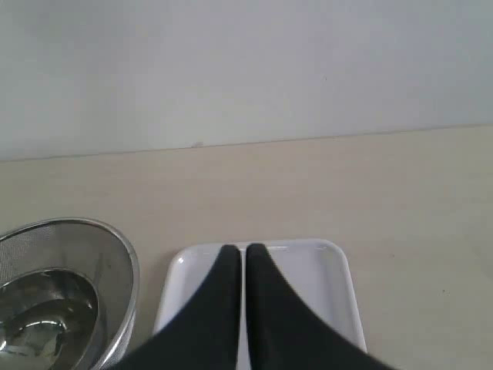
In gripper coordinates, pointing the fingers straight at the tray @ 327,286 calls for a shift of 91 millimeters to the right and 187 millimeters down.
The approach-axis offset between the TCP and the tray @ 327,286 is 233 millimeters.
